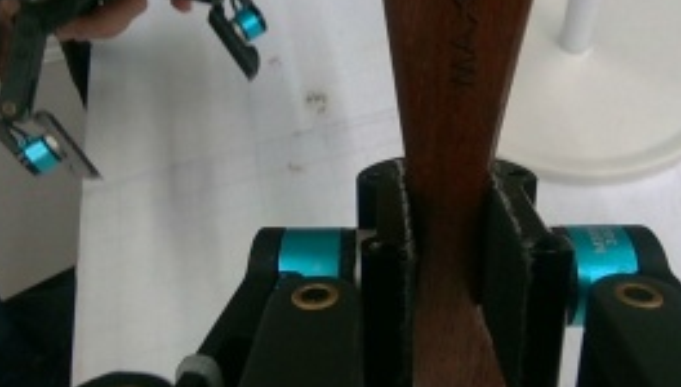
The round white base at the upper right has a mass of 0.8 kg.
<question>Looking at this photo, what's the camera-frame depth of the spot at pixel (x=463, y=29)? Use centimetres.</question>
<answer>7.3 centimetres.</answer>
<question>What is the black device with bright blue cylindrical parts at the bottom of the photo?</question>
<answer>It is a gripper with two jaws.</answer>
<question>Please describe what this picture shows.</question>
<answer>The picture shows a black gripper with blue parts holding a dark brown wooden item above a white surface, with a round white base at the upper right and part of another similar device and a hand at the upper left.</answer>
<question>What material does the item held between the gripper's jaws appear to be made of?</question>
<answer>It appears to be made of dark brown wood.</answer>
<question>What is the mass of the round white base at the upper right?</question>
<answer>0.8 kg</answer>
